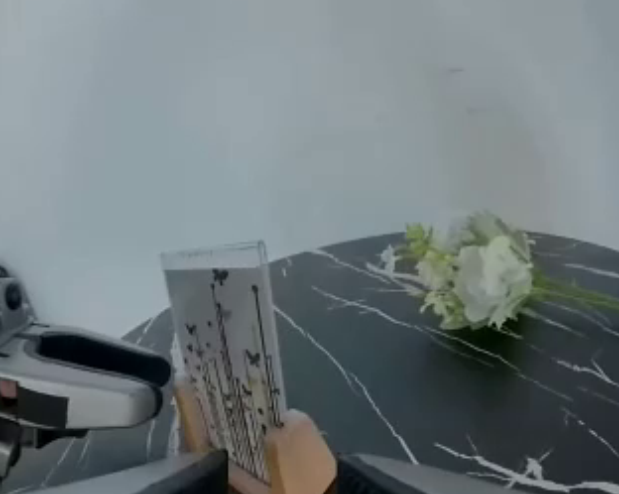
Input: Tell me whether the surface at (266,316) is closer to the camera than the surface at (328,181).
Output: yes
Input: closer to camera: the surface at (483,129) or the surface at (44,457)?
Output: the surface at (44,457)
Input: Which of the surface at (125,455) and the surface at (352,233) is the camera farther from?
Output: the surface at (352,233)
